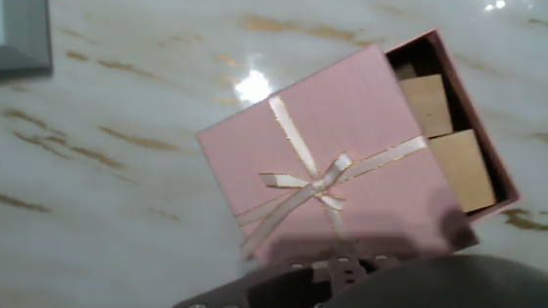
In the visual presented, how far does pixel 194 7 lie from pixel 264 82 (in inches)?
3.66

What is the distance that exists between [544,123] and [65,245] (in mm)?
444

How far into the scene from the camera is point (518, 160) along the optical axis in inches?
15.81

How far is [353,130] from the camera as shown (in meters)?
0.30

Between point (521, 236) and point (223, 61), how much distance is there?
312mm

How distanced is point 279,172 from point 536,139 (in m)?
0.25

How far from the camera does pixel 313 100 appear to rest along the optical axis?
12.14 inches

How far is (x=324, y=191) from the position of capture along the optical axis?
0.31m

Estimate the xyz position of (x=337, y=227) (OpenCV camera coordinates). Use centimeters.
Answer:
(4.5, 5.3, 31.4)

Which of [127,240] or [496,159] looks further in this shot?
[127,240]

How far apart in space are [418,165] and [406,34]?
160 millimetres

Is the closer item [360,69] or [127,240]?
[360,69]

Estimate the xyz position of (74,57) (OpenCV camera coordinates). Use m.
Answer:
(-0.179, -0.086, 0.395)

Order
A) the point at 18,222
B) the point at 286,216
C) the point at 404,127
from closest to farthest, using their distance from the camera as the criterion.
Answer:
the point at 404,127
the point at 286,216
the point at 18,222

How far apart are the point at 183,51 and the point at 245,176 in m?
0.14

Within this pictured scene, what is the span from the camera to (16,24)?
1.102 feet

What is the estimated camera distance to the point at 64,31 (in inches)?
15.59

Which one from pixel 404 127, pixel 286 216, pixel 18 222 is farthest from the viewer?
pixel 18 222

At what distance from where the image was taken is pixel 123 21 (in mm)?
397

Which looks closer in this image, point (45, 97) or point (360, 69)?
point (360, 69)

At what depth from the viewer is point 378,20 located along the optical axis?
402 millimetres

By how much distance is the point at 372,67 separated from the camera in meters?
0.30

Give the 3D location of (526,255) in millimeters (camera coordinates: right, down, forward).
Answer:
(227, 91, 399)
